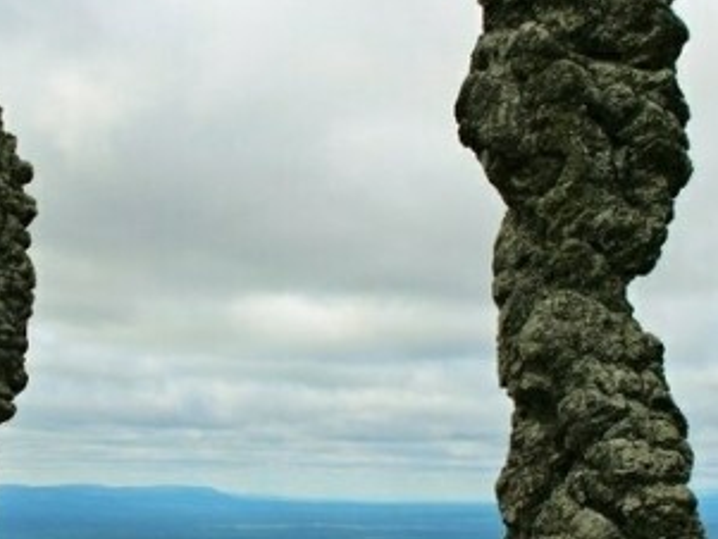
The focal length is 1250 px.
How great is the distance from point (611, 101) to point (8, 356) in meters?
39.7

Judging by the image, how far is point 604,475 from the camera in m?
43.9

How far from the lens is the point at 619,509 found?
4352 cm

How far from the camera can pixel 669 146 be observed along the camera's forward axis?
48.8 meters

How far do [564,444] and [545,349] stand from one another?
11.4ft

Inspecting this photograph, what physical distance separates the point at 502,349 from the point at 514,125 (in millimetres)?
8499

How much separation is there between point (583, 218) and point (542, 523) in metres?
11.3

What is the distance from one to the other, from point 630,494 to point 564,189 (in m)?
11.6

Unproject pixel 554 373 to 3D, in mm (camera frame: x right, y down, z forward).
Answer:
(6987, 3769, 45800)

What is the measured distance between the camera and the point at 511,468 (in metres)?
46.8

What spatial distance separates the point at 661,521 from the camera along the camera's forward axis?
141 feet

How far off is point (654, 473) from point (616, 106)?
1400 cm

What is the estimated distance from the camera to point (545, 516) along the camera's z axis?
148 ft

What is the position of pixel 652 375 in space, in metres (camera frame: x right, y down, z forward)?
(10.57, 3.89, 46.42)

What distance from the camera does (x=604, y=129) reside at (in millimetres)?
48834

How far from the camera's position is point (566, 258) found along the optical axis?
47.4 meters

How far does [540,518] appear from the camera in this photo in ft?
149

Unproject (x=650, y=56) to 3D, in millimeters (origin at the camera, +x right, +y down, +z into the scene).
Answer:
(11093, -8148, 49909)
